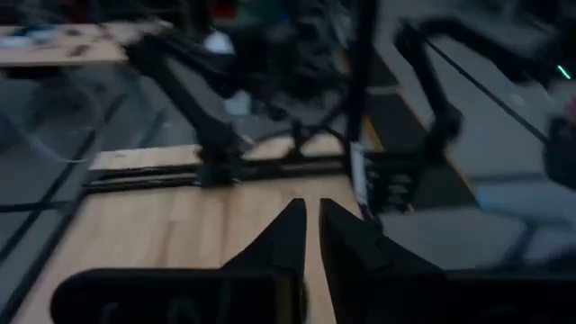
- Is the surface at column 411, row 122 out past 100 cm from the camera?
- Yep
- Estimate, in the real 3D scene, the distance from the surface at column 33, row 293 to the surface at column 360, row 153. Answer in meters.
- 0.783 m
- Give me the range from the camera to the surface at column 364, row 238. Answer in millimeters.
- 73 mm
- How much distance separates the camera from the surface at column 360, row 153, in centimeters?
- 76.1 cm
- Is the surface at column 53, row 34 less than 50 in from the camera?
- Nope
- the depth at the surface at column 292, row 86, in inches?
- 18.1 in
